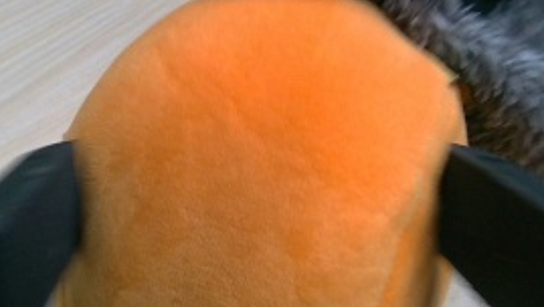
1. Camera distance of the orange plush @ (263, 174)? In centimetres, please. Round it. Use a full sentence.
The z-distance from the camera to the orange plush @ (263, 174) is 8 centimetres.
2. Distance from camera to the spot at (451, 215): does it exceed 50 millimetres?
yes
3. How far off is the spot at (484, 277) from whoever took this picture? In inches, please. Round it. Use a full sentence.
From the viewpoint of this photo, the spot at (484, 277) is 3 inches away.
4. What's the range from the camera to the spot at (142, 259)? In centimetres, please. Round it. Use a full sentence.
In this image, the depth of the spot at (142, 259) is roughly 8 centimetres.
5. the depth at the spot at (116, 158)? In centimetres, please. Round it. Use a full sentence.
Measured from the camera, the spot at (116, 158) is 9 centimetres away.
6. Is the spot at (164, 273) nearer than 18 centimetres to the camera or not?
yes
